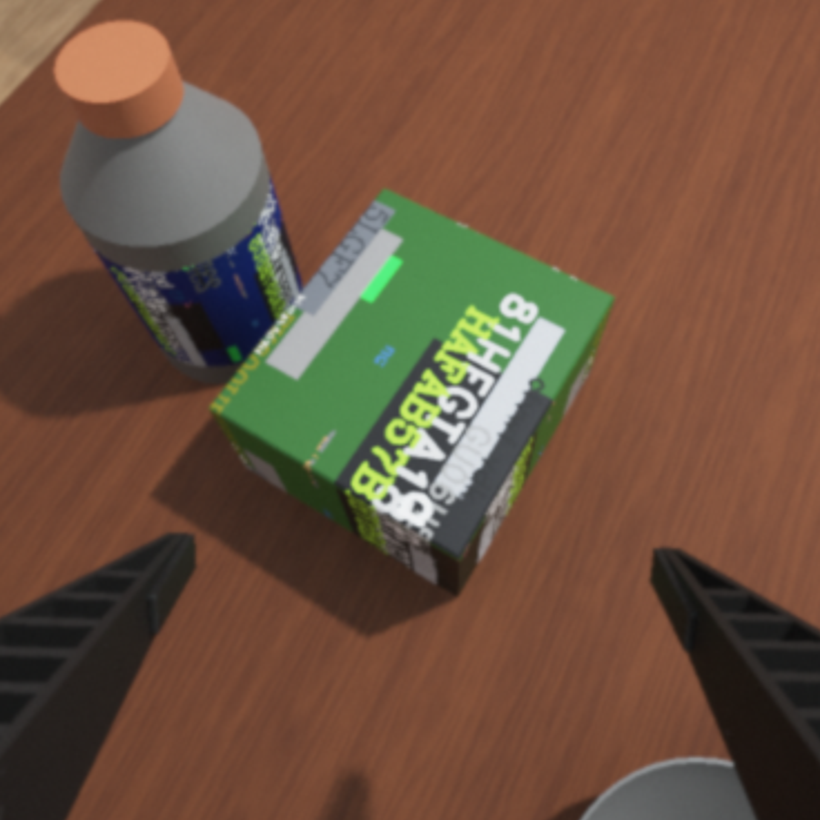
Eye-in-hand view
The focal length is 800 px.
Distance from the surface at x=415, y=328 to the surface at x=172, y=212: 8.2cm
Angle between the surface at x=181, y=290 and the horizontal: 90 degrees
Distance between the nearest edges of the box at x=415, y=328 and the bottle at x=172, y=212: 1.4cm
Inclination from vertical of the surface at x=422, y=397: 90 degrees
